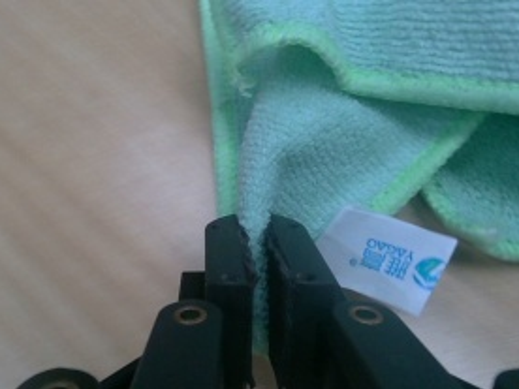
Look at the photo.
* **required jaw opening for the small white label:** 1.8 cm.
* **spatial distance the towel at pixel 386,98 to the small white label at pixel 386,256:** 3.7 cm.
* **physical length of the small white label:** 2.6 cm.
